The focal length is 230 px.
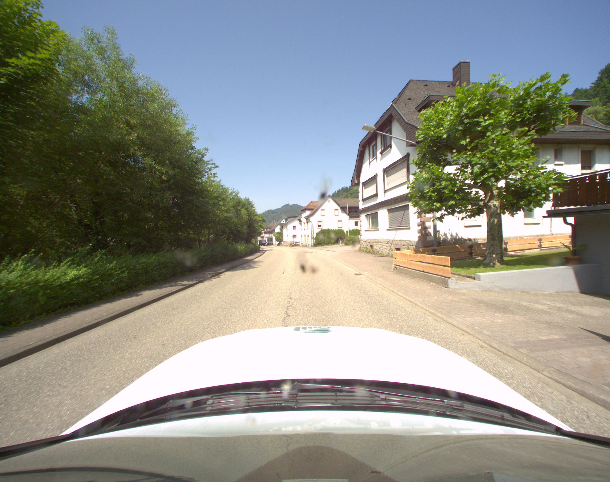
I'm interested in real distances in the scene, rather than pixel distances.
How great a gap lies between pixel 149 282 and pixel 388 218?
14.5 m

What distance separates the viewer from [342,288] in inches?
286

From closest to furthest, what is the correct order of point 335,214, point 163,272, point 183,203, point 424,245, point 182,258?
1. point 163,272
2. point 182,258
3. point 424,245
4. point 183,203
5. point 335,214

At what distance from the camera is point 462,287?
636cm

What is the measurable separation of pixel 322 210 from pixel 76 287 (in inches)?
1946

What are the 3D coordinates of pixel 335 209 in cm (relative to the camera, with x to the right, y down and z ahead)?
(629, -719, 5443)

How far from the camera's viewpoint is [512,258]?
890 cm

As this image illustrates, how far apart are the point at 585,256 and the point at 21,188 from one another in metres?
16.0

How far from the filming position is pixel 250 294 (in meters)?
6.82

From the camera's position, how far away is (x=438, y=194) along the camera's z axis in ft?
24.3

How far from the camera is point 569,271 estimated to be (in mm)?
6484

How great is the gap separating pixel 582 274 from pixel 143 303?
488 inches

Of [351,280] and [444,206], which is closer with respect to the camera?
[444,206]

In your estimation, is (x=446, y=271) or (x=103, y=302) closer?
(x=103, y=302)

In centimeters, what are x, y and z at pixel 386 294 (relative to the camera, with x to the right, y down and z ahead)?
(216, 152, 640)

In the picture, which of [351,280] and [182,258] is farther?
[182,258]

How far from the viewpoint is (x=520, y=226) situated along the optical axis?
13128mm

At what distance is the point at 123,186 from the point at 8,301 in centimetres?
799

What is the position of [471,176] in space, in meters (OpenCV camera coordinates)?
(4.50, -1.71, 6.31)

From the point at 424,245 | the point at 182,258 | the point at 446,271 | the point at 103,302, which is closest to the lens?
the point at 103,302

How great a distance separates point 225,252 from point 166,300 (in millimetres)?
10454

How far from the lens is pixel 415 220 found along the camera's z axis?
13023 mm

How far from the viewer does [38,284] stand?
5096mm
